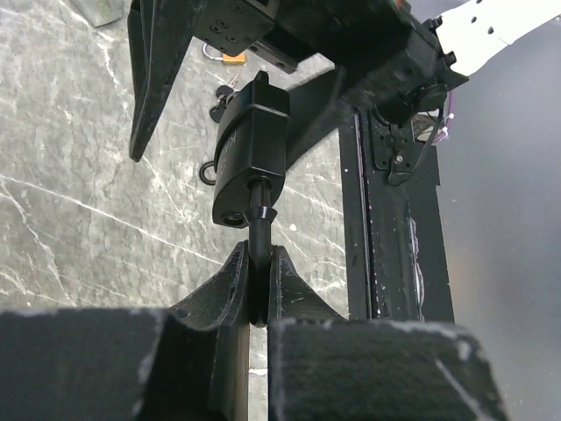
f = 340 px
Q: What's the length of the vector from point (33,27) to point (487,120) (cm)?
A: Roughly 68.6 cm in a straight line.
Q: Quick one: depth of point (204,29) (cm)?
A: Roughly 18.4 cm.
Q: Which one is more distant from the lens: point (33,27) or point (487,120)?
A: Point (487,120) lies farther out.
